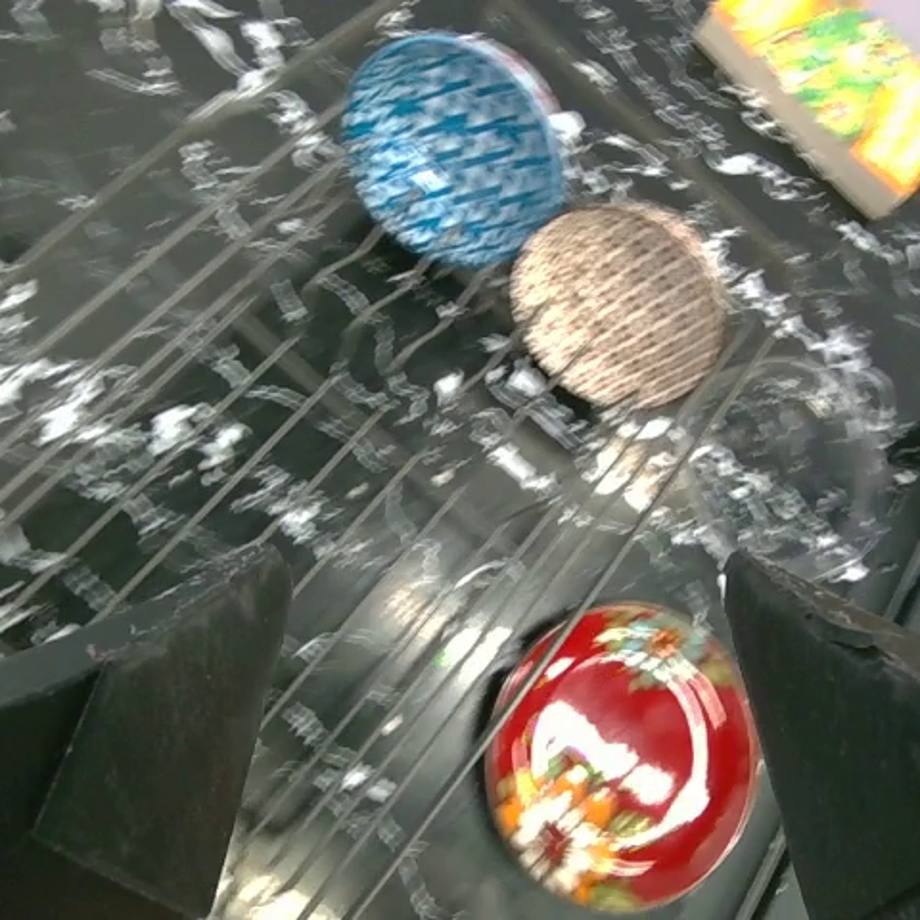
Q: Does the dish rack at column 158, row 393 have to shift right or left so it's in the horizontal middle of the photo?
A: right
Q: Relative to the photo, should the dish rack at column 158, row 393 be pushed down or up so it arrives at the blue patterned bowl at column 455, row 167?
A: up
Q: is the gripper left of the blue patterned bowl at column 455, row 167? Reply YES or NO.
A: NO
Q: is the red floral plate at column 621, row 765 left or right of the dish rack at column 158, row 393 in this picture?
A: right
